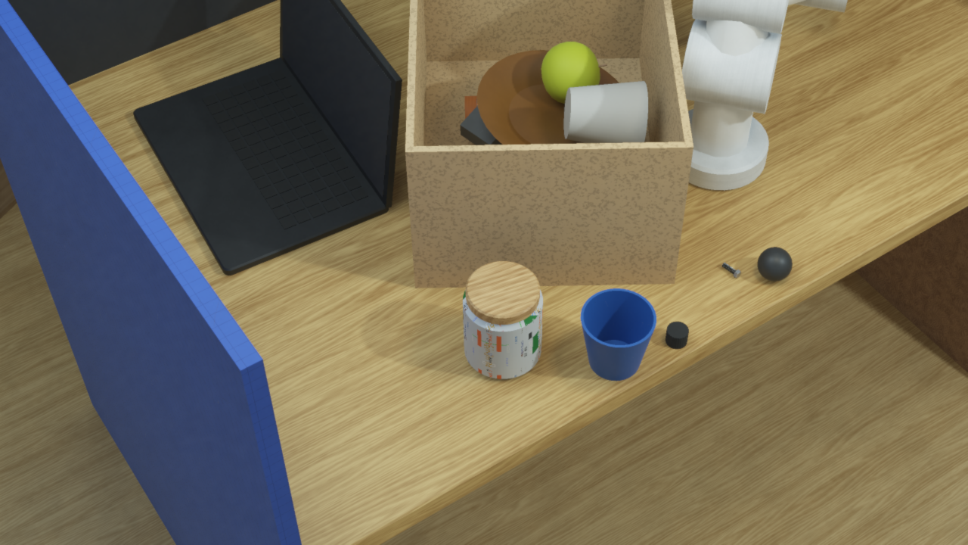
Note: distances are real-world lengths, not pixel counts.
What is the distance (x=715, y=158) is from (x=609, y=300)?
28.5cm

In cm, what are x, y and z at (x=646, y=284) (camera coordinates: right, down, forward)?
(18.8, 1.4, 166.0)

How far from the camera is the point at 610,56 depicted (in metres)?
1.910

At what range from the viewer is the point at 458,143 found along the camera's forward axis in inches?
71.29

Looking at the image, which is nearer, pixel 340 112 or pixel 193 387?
pixel 193 387

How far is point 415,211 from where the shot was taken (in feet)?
5.124

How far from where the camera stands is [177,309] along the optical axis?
1262 mm

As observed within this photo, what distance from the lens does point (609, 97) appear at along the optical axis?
1647 mm

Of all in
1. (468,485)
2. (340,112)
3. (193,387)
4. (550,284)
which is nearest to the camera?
(193,387)

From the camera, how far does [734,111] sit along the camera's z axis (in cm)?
168.8

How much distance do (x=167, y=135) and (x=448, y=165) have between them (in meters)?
0.477

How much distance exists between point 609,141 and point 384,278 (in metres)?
0.305

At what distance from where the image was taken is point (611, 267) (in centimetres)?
163.7

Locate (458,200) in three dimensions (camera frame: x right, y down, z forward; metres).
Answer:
(-0.027, -0.077, 1.550)

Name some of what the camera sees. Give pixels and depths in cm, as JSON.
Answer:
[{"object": "cap", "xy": [677, 334], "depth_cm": 158.7}, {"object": "cup", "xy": [617, 327], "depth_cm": 159.0}]

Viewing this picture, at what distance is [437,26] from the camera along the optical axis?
6.127 ft

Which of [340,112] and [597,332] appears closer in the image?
[597,332]
